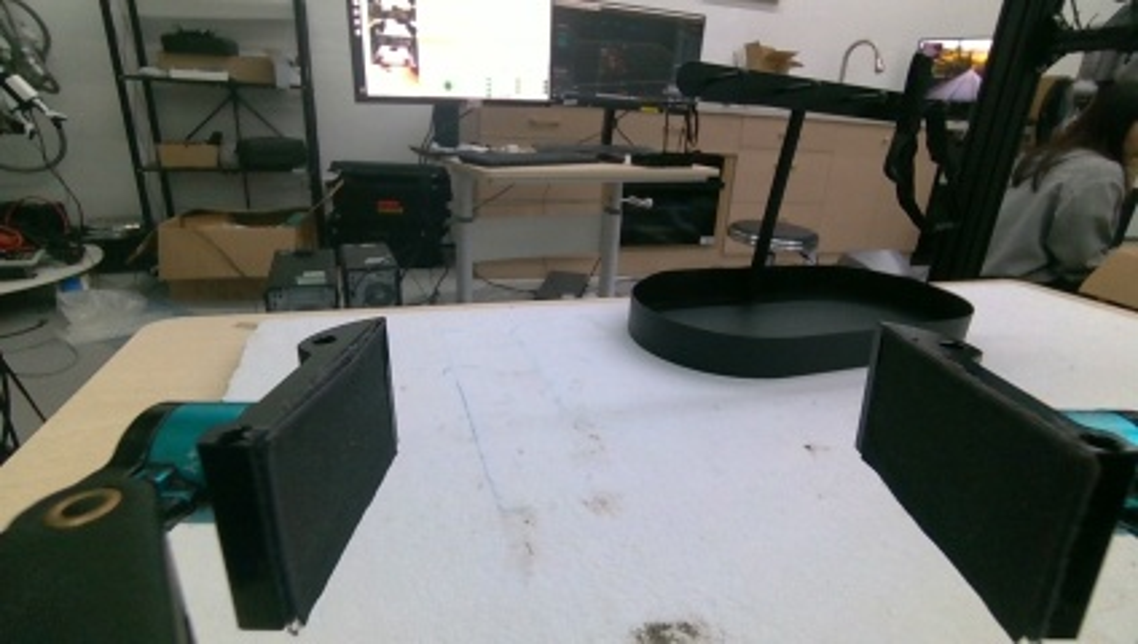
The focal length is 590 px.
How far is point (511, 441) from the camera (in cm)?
30.2
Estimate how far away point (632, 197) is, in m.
2.89
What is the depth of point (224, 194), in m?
2.83
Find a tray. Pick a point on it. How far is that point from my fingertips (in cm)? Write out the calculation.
Where the fingertips would meet: pixel (619, 360), depth ≈ 11.4 cm
Tray: pixel (777, 320), depth ≈ 49.9 cm
Ahead = object depth - fingertip depth = 49.9 - 11.4 = 38.5 cm
Right of the fingertips ≈ 16.8 cm
Down from the fingertips ≈ -0.9 cm
Straight-line distance = √(ahead² + right² + down²) = √(38.5² + 16.8² + (-0.9)²) = 42.0 cm
